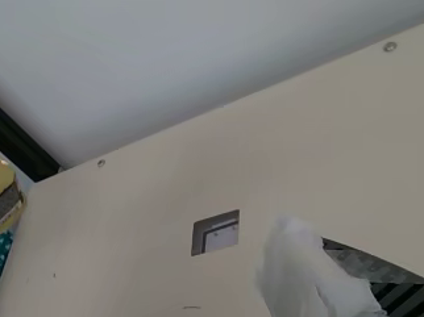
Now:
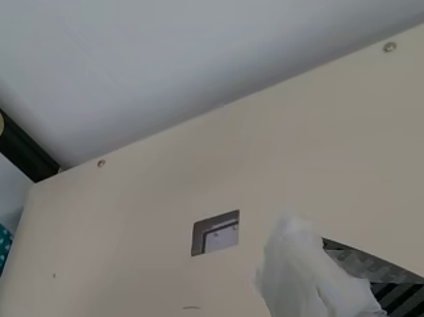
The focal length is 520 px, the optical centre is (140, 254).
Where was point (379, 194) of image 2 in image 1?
[380, 193]
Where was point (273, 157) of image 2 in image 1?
[273, 156]
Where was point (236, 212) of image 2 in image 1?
[236, 212]
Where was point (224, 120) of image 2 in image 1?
[224, 120]
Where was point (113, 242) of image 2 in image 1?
[113, 242]
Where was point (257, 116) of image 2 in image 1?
[257, 116]
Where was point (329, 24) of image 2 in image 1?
[330, 23]
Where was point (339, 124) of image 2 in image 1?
[339, 124]
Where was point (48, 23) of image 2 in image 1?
[48, 22]
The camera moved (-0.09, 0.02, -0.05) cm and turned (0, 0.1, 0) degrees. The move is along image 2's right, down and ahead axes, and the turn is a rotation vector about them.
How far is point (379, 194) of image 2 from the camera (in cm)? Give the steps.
Match in image 1: (380, 193)
Lens distortion: small
Without the rotation = (380, 193) rotated by (0, -0.1, 0) degrees = (379, 193)
Shift in y = 193 - 194 = -1 px, too small to triangulate
Depth by eye ≈ 50.6 cm
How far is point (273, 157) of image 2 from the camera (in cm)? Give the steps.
Match in image 1: (273, 156)
Lens distortion: small
Without the rotation = (273, 156) rotated by (0, -0.1, 0) degrees = (272, 156)
Shift in x = 272 - 273 = -1 px, too small to triangulate
Depth by eye ≈ 61.7 cm
